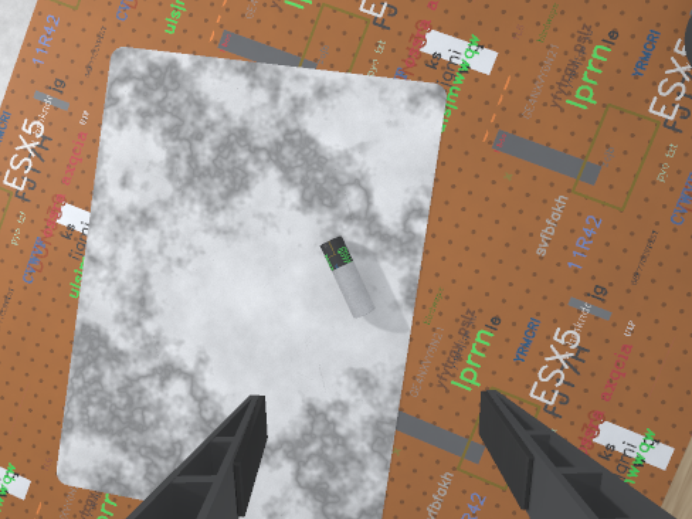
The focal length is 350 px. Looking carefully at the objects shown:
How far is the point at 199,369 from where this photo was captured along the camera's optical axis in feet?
1.08

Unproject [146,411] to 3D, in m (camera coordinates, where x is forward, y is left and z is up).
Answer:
(0.335, 0.188, -0.144)

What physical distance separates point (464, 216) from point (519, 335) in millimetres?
115

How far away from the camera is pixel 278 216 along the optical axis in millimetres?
322

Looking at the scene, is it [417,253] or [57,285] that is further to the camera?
[57,285]

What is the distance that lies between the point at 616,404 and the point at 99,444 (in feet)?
1.55

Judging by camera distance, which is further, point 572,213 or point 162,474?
point 162,474

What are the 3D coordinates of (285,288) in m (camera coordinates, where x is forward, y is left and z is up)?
(0.323, 0.055, -0.026)

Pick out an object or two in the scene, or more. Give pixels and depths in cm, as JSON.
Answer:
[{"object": "battery", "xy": [348, 277], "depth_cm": 29.8}]

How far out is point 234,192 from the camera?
12.77 inches

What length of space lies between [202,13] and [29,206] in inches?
9.67

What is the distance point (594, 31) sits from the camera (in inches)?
11.87

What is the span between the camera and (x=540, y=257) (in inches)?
12.16

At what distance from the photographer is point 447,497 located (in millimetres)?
319

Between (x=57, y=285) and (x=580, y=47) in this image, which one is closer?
(x=580, y=47)

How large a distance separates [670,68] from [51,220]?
0.57 meters

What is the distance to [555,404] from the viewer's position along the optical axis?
0.31 metres

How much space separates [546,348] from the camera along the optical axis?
1.018ft
